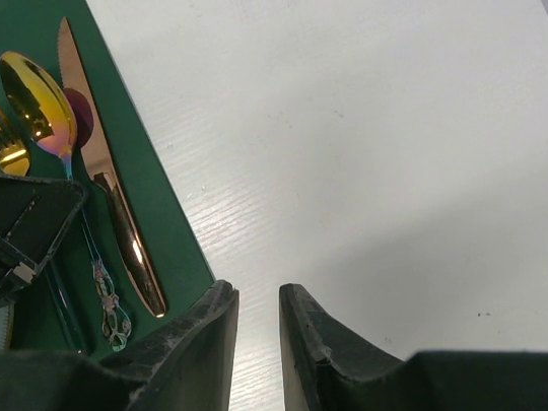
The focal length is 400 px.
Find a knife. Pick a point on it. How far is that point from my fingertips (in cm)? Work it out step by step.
Where the fingertips would meet: pixel (256, 290), depth ≈ 14.9 cm
Knife: pixel (97, 159), depth ≈ 27.2 cm
Forward = object depth - fingertip depth = 27.2 - 14.9 = 12.3 cm
Right of the fingertips ≈ -11.1 cm
Down from the fingertips ≈ -7.4 cm
Distance = sqrt(forward^2 + right^2 + down^2) = sqrt(12.3^2 + (-11.1)^2 + (-7.4)^2) = 18.1 cm
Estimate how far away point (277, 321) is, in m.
0.27
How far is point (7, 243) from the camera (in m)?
0.20
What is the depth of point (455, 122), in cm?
26.2
